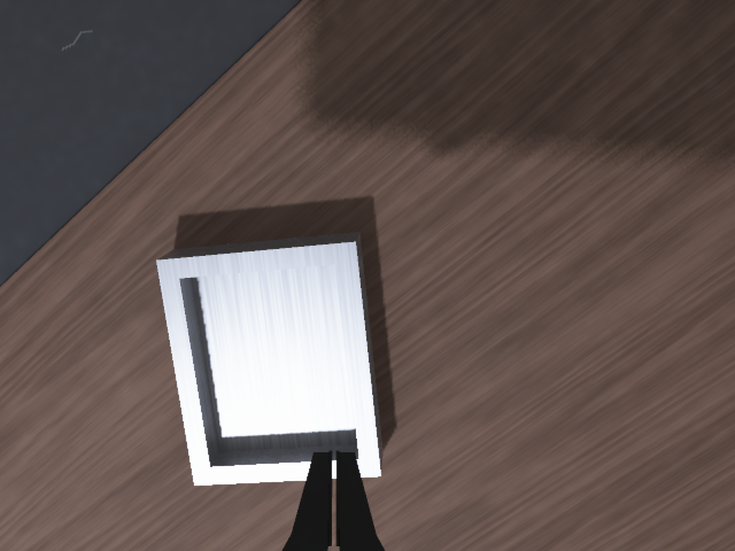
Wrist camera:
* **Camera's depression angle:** 76°
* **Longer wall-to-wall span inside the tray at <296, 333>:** 7.0 cm
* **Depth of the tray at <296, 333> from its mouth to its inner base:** 1.2 cm
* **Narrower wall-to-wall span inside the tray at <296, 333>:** 5.4 cm
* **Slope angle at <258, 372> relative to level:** 0°
